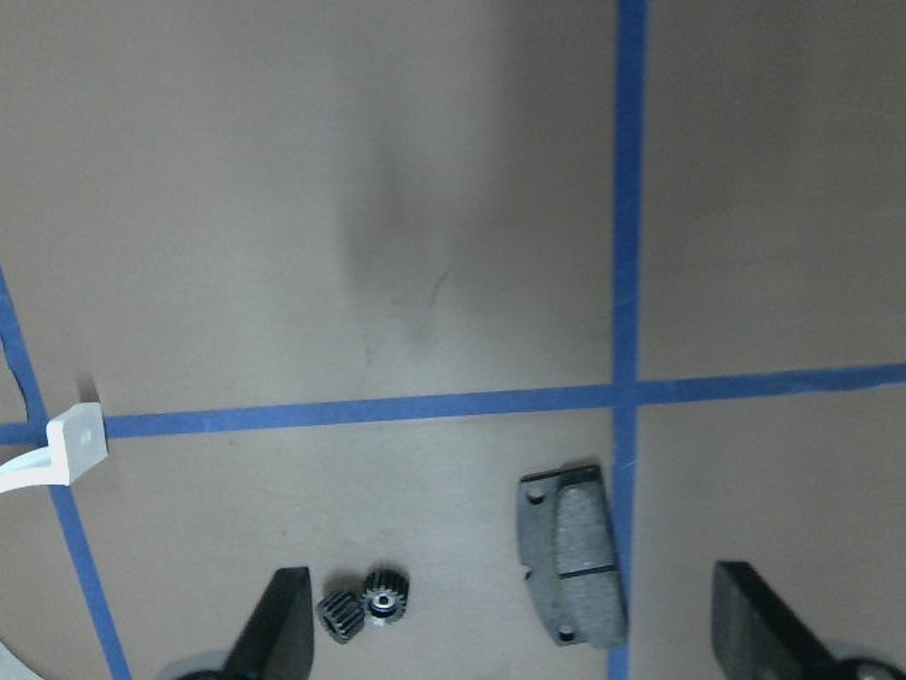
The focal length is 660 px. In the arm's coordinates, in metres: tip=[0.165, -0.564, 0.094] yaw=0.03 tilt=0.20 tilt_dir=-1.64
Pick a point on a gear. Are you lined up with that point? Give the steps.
Gear: pixel (385, 591)
Spot straight below the gripper: (493, 400)
Offset right in the picture ≈ -0.049 m
Offset up in the picture ≈ -0.088 m
Picture right, in the arm's axes = (cos(yaw), sin(yaw)) = (cos(0.03), sin(0.03)) = (1.000, 0.030)
Picture up, in the arm's axes = (-sin(yaw), cos(yaw)) = (-0.030, 1.000)
Move = offset right · picture right + offset up · picture up = -0.049 · (1.000, 0.030) + (-0.088) · (-0.030, 1.000) = (-0.046, -0.089) m
New position = tip + move = (0.165, -0.564) + (-0.046, -0.089) = (0.119, -0.653) m
Distance to move = √((-0.046)² + (-0.089)²) = 0.100 m
Lined up (within 0.02 m)? 0.100 ≥ 0.02, so no
